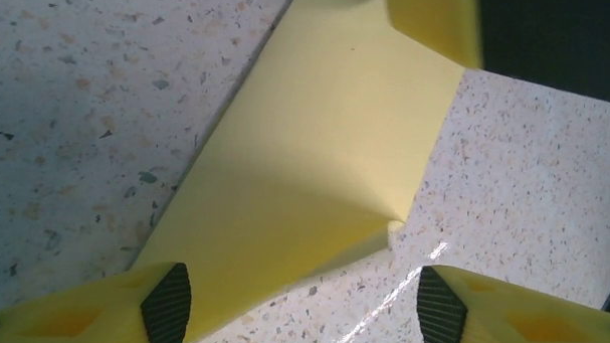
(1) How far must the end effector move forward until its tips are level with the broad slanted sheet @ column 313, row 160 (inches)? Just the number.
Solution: 2.0
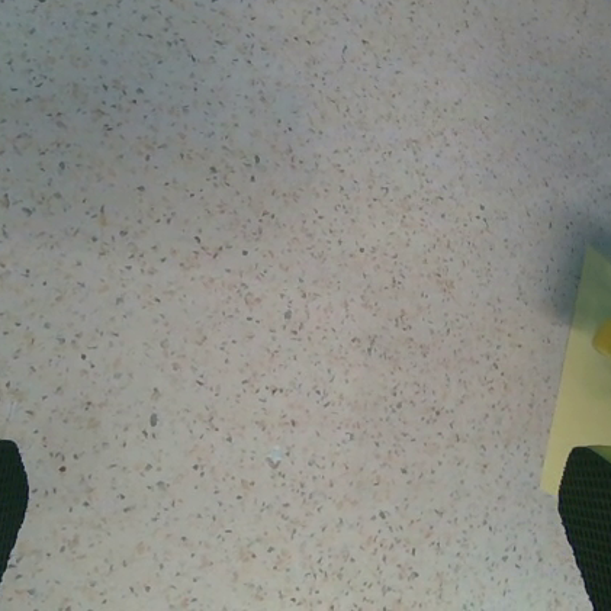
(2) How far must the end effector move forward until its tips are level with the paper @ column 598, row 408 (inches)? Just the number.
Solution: 9.8
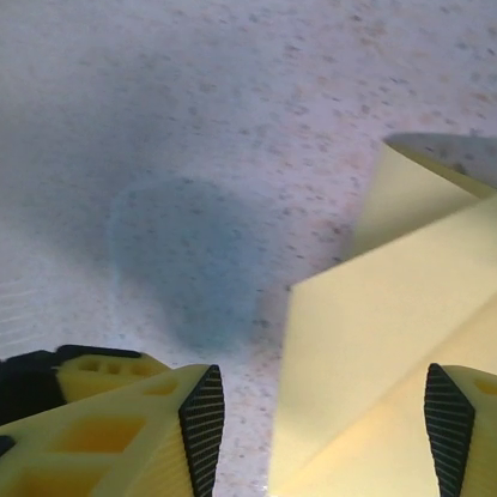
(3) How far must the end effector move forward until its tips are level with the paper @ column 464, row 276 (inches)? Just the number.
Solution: 2.2
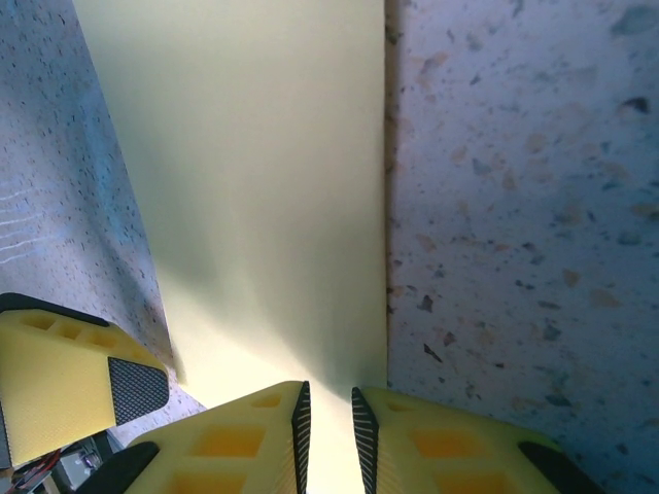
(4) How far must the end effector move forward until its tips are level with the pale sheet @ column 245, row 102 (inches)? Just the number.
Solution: 0.7
